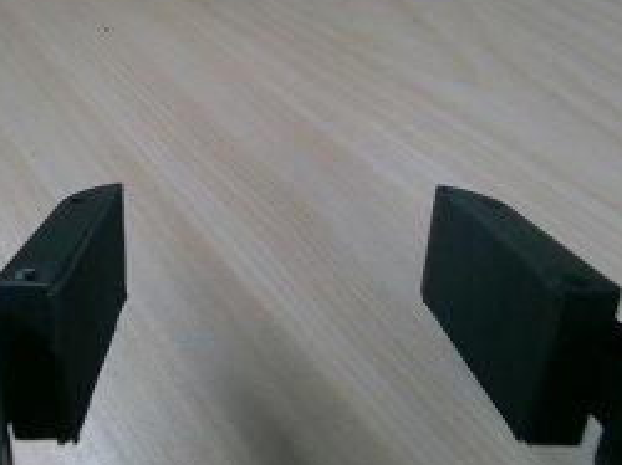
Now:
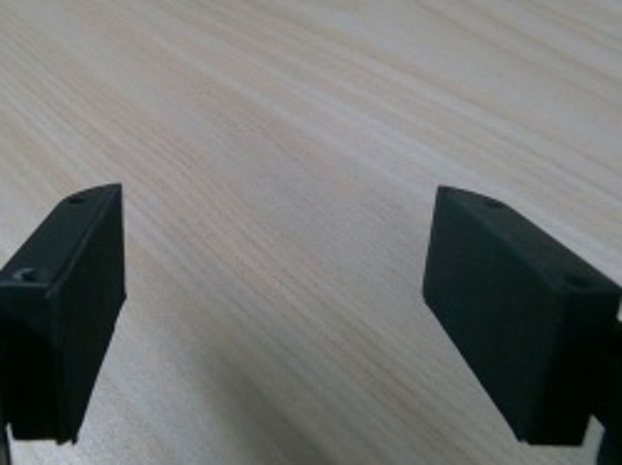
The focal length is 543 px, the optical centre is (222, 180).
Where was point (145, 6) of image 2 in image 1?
[262, 53]
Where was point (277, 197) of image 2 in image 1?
[390, 266]
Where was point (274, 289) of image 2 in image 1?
[386, 360]
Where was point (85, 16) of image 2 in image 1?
[202, 55]
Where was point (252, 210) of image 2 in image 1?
[365, 275]
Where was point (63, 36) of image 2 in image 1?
[180, 73]
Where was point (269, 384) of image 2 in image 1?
[379, 456]
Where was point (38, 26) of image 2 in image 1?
[155, 60]
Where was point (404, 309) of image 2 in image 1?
hidden
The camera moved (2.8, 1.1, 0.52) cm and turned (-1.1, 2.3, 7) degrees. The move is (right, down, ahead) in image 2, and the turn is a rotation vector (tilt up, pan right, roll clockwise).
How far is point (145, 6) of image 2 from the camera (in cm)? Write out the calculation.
Match in image 1: (262, 53)
Lens distortion: small
Corrected for the turn = (262, 53) rotated by (1.1, -2.3, -7) degrees = (224, 40)
Parallax in x = 224 − 145 = 79 px
Pixels from centre = 224 − 222 = 2 px
Depth = (focal length × move right − pixels from centre × move ahead) ÷ parallax = (543 × 2.8 − 2 × 0.52) ÷ 79 = (1520.4 − 1.04) ÷ 79 = 1519.36 ÷ 79 = 19.2 cm
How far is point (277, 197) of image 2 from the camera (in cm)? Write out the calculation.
Match in image 1: (390, 266)
Lens distortion: small
Corrected for the turn = (390, 266) rotated by (1.1, -2.3, -7) degrees = (374, 235)
Parallax in x = 374 − 277 = 97 px
Pixels from centre = 374 − 222 = 152 px
Depth = (focal length × move right − pixels from centre × move ahead) ÷ parallax = (543 × 2.8 − 152 × 0.52) ÷ 97 = (1520.4 − 79.04) ÷ 97 = 1441.36 ÷ 97 = 14.9 cm
